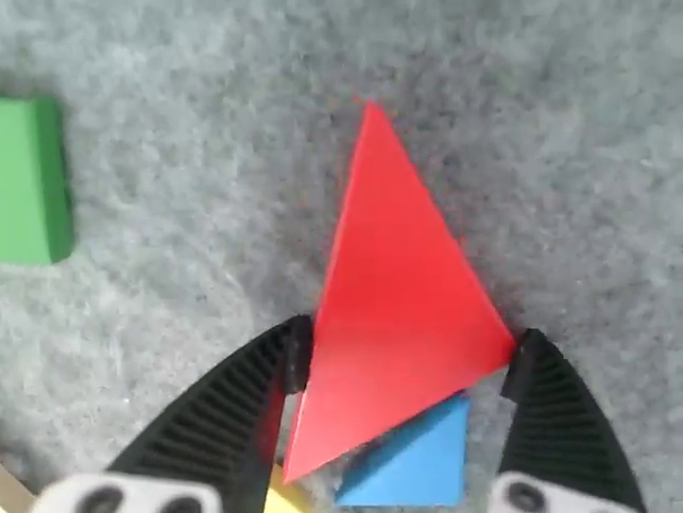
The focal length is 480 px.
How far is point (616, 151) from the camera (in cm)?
10.5
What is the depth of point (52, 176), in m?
0.109
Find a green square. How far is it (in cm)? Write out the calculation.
Position in the image: (36, 230)
Endpoints: (36, 98), (36, 263)
Size in pixels = 263 − 98 = 165 px
True size ≈ 3.6 cm
Depth = focal length × true size ÷ size in pixels = 480 × 3.6 ÷ 165 = 10.5 cm
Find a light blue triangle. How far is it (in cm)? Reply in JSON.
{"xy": [416, 465], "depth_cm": 12.6}
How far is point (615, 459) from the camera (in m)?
0.081
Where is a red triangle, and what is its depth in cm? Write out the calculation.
Position in the image: (411, 330)
Endpoints: (323, 290), (510, 334)
Size in pixels = √((510 − 323)² + (334 − 290)²) = 192 px
True size ≈ 4.5 cm
Depth = focal length × true size ÷ size in pixels = 480 × 4.5 ÷ 192 = 11.2 cm
